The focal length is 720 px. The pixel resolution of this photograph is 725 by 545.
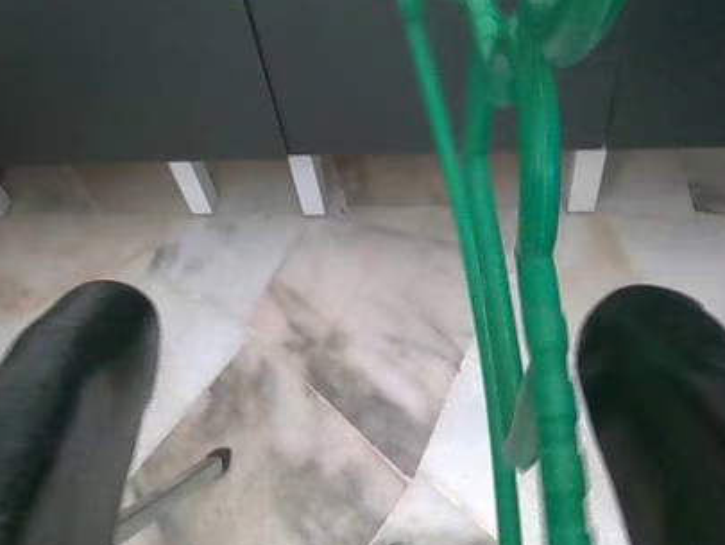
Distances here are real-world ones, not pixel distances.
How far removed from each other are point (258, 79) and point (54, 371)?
772mm

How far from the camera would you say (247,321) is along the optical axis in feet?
3.36

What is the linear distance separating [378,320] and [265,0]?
45.2 cm

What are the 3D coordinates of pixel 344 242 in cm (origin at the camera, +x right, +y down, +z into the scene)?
(-2.8, -4.3, 109.0)

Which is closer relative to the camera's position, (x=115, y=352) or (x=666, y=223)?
(x=115, y=352)

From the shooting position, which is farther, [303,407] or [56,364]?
[303,407]

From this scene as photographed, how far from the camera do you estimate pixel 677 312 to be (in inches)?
3.57

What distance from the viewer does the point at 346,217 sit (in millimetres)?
1119

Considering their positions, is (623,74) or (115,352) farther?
(623,74)

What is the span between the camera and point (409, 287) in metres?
1.03

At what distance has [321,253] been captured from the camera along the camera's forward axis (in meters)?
1.08

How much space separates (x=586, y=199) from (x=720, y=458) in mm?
1009

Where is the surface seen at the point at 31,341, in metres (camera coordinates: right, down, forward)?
(-0.039, 0.008, 0.082)

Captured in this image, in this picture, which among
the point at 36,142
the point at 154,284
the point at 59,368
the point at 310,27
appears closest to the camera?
the point at 59,368

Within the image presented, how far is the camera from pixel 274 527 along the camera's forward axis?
839 millimetres

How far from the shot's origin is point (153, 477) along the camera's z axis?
0.90m

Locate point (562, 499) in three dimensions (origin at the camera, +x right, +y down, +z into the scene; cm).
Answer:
(2.4, 2.7, 8.5)

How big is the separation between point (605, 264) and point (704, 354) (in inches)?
38.08

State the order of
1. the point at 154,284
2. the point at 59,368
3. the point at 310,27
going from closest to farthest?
the point at 59,368
the point at 310,27
the point at 154,284

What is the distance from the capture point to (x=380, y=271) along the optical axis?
104.8cm

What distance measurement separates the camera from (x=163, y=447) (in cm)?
92.0

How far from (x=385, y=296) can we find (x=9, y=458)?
3.151ft

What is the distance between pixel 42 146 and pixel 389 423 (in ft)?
1.90
